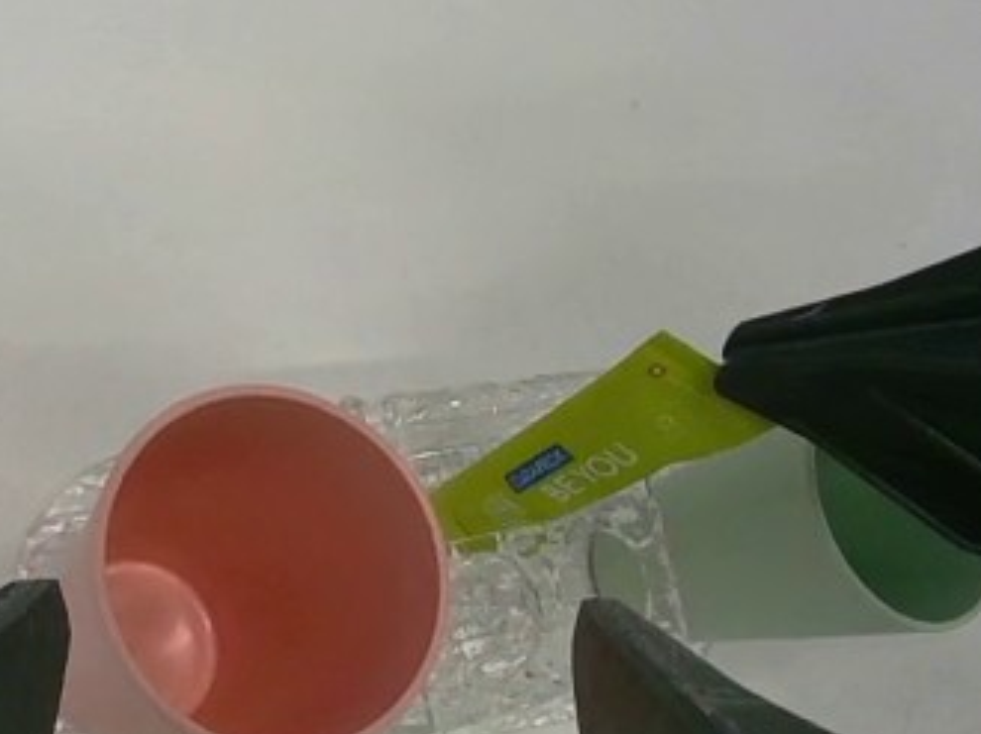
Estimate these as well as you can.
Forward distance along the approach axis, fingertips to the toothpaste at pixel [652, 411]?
About 14.0 cm.
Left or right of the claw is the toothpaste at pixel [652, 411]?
Right.
